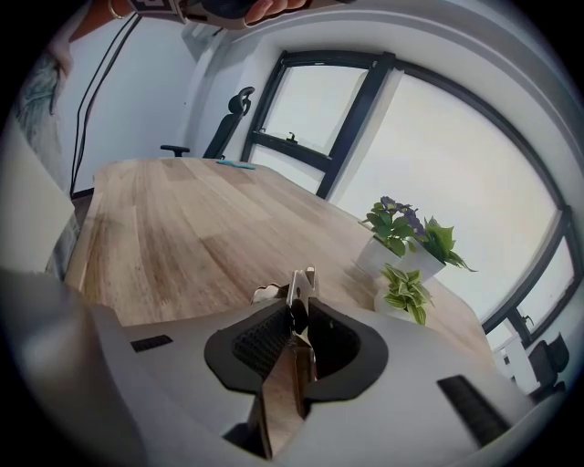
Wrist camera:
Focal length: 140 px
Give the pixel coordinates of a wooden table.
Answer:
[173, 228]
